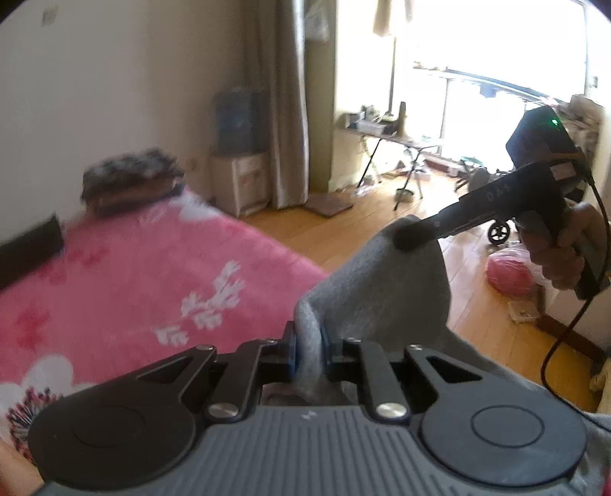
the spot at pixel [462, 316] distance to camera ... 1016 mm
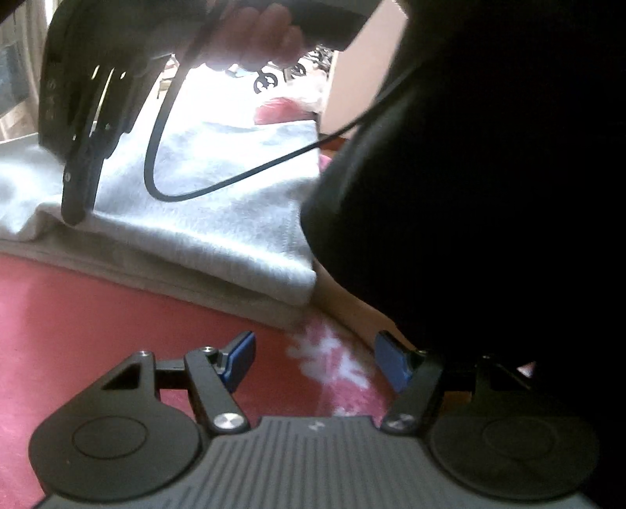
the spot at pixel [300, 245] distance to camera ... 223 mm
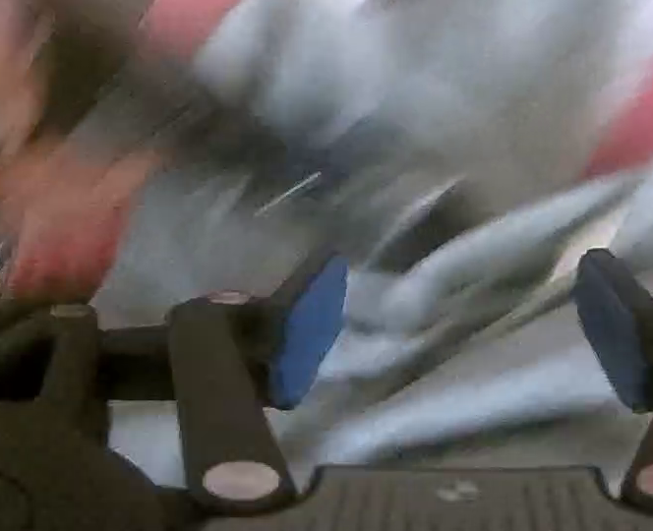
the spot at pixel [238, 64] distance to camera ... 363 mm
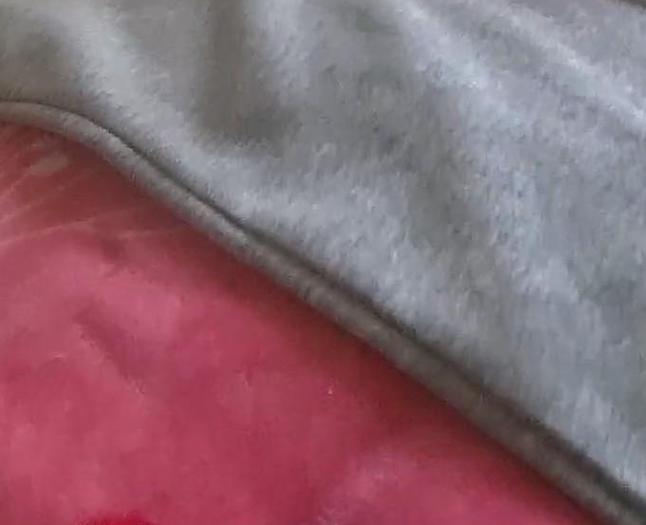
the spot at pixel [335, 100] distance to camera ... 250 mm
